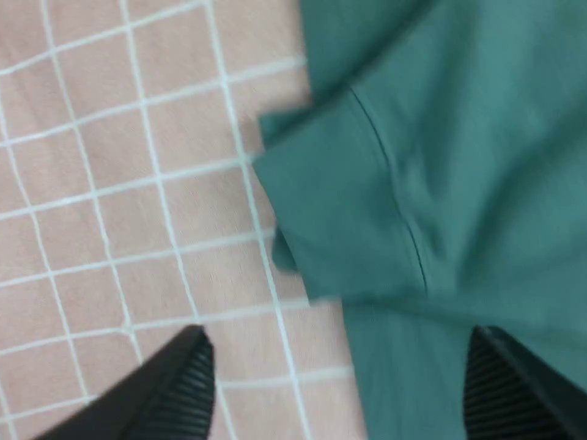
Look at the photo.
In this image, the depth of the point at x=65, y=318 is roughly 0.332m.
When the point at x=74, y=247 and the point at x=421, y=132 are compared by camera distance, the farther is the point at x=74, y=247.
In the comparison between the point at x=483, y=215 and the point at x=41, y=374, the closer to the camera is the point at x=483, y=215.
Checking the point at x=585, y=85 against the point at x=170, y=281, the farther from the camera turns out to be the point at x=170, y=281.
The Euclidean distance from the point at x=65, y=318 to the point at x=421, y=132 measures 0.233m.
